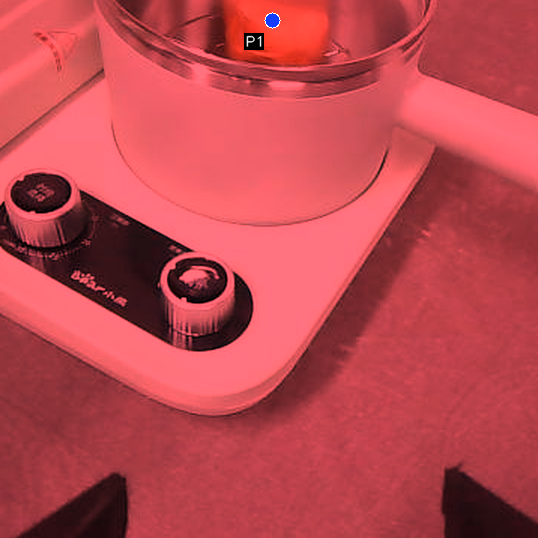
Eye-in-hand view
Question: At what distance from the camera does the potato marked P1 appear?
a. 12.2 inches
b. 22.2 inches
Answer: a. 12.2 inches

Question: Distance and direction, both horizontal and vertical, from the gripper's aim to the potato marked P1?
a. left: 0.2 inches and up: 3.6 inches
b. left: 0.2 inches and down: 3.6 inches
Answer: a. left: 0.2 inches and up: 3.6 inches

